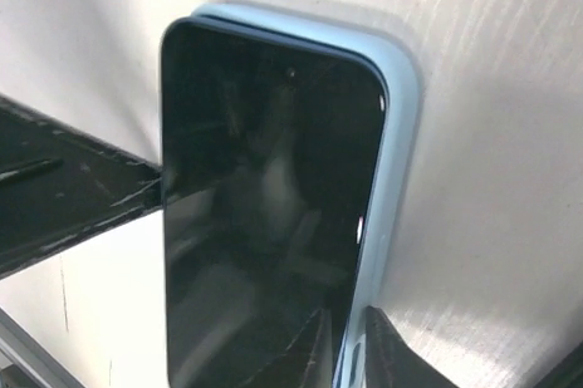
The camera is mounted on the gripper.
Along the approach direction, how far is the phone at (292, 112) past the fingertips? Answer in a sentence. The phone at (292, 112) lies ahead of the gripper tips, along the gripper axis, by 2.7 centimeters.
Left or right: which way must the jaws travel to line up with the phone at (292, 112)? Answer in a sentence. The side of the gripper that the phone at (292, 112) is on is the left.
